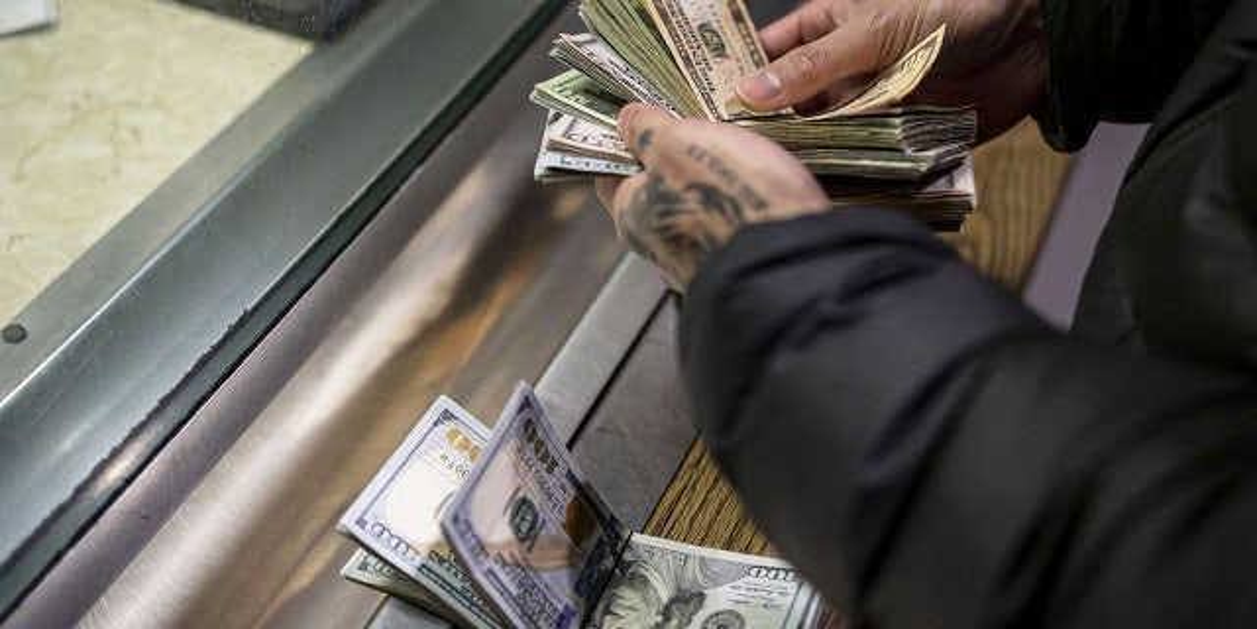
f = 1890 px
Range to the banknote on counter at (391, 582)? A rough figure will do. About 81 centimetres
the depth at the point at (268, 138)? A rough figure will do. About 96 centimetres
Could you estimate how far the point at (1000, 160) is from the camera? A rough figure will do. About 108 centimetres
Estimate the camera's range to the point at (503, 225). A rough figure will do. About 98 centimetres
